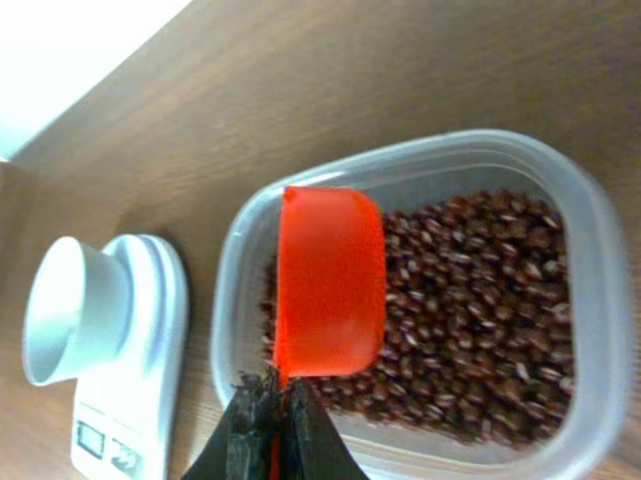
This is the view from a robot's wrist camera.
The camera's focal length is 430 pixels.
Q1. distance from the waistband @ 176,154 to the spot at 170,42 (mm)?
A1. not found

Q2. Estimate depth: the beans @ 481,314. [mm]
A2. 167

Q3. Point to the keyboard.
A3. can't see any keyboard

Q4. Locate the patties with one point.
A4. not in this picture

